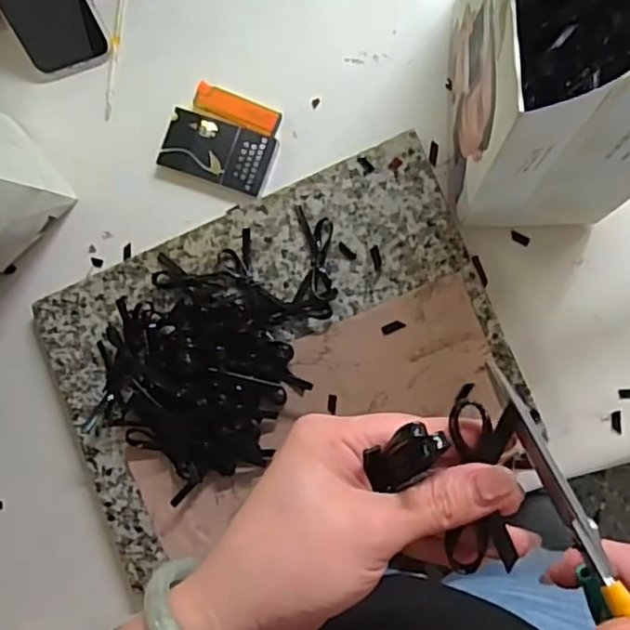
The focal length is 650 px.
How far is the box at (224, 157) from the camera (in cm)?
58.6
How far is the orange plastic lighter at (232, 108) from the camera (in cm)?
58.7
